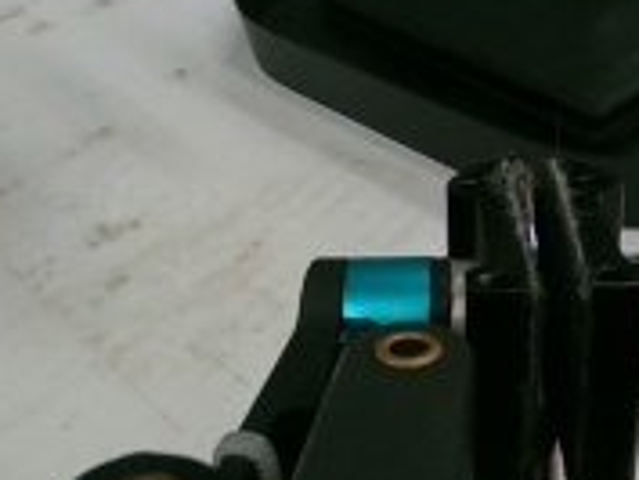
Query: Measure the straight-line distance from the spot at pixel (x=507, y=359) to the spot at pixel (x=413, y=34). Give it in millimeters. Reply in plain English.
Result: The 3D distance between the spot at pixel (x=507, y=359) and the spot at pixel (x=413, y=34) comes to 282 mm.
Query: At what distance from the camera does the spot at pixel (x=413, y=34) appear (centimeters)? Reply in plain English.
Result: The camera sees the spot at pixel (x=413, y=34) at a depth of 34.3 cm.
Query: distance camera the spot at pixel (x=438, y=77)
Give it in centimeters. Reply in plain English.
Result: The camera is separated from the spot at pixel (x=438, y=77) by 34.0 cm.
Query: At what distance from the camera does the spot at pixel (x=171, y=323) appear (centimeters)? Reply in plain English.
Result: The estimated depth of the spot at pixel (x=171, y=323) from the camera is 27.5 cm.
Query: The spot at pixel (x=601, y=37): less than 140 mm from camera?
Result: no
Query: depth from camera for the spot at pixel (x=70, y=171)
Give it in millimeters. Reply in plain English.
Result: Seen from the camera, the spot at pixel (x=70, y=171) lies at a depth of 362 mm.
